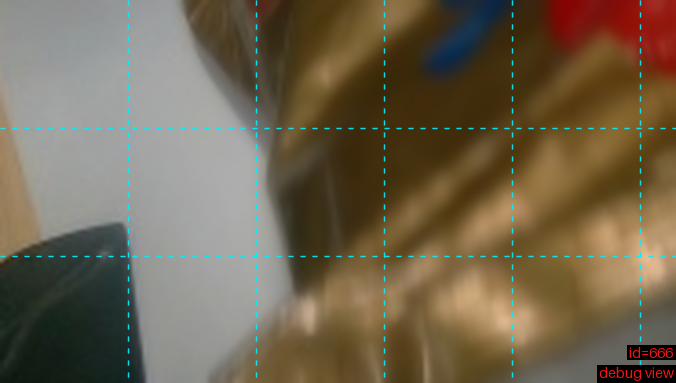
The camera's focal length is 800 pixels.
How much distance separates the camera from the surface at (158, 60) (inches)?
Around 8.5 inches.

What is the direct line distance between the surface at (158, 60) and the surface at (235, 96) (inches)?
approx 1.2 inches

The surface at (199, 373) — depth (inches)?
Its depth is about 6.5 inches.

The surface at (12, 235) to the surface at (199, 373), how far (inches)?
It's about 2.7 inches.

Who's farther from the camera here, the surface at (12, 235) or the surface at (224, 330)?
It's the surface at (12, 235).

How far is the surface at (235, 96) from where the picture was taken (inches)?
Maybe 7.9 inches.

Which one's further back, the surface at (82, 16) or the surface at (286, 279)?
The surface at (82, 16) is farther.

